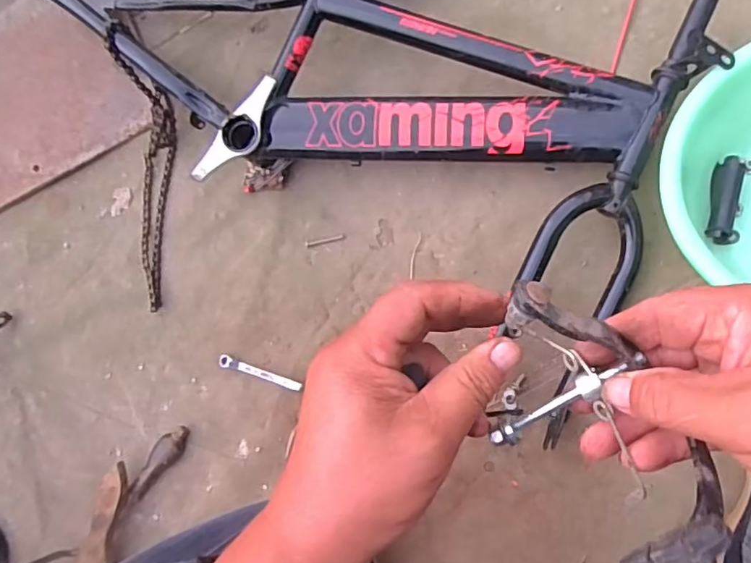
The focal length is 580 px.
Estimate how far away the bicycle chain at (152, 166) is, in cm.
77.5
